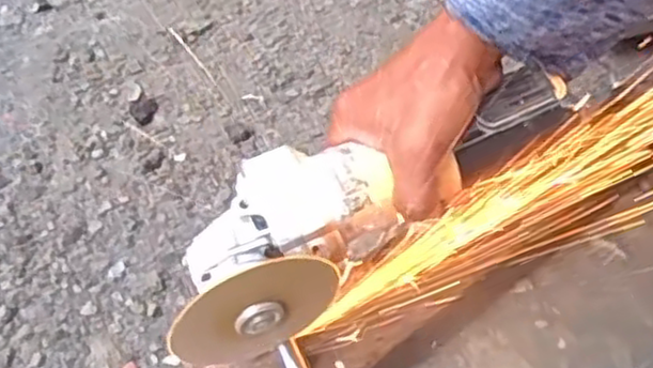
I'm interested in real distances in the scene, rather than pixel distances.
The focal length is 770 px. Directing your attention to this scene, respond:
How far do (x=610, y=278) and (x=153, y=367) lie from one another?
1.155 feet

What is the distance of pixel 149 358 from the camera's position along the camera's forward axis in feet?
1.903

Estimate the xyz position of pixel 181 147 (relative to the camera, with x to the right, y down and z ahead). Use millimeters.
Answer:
(-137, -35, 723)

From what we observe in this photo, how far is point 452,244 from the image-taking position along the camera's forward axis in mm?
496

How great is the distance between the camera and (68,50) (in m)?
0.823

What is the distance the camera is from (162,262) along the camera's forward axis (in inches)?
24.97

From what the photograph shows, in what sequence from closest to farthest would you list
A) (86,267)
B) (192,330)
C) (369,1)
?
(192,330), (86,267), (369,1)

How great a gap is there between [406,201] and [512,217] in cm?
9.8

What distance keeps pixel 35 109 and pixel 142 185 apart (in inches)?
6.24

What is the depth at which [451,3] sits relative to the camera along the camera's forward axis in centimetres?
43.3

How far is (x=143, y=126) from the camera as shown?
0.746m

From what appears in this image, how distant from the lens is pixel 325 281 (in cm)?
45.2

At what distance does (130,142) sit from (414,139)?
37.6cm

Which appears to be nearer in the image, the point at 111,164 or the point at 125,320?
the point at 125,320

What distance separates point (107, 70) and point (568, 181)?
0.510 meters

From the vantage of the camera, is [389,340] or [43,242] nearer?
[389,340]

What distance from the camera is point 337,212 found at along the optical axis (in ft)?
1.477

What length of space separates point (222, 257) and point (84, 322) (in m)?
0.214

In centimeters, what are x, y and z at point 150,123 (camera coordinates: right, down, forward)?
(-17.2, -5.9, 74.8)

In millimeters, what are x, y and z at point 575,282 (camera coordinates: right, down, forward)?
(190, 75, 587)

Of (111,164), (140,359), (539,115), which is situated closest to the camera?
(539,115)

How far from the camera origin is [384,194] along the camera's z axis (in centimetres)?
45.8

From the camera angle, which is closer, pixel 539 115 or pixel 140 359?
pixel 539 115
